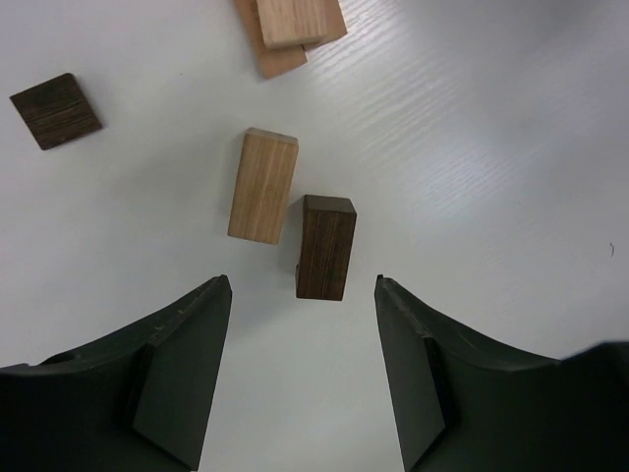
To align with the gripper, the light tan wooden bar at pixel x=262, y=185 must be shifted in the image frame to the right.
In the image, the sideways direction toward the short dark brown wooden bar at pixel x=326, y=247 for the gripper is right.
